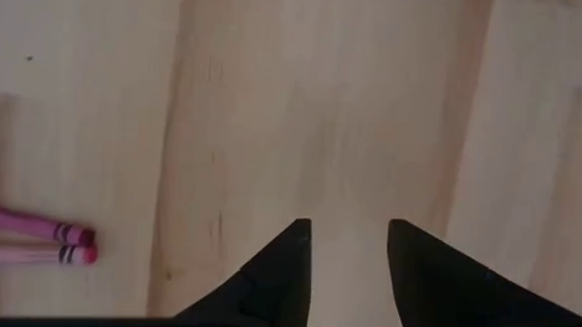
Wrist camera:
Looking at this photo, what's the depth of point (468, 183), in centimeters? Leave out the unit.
18.5
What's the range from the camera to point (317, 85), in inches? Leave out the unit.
7.3
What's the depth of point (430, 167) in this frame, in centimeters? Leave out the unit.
18.5
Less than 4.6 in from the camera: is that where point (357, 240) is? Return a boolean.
False
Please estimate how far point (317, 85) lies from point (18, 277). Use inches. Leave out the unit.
6.8
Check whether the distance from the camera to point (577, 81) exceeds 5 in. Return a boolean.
True
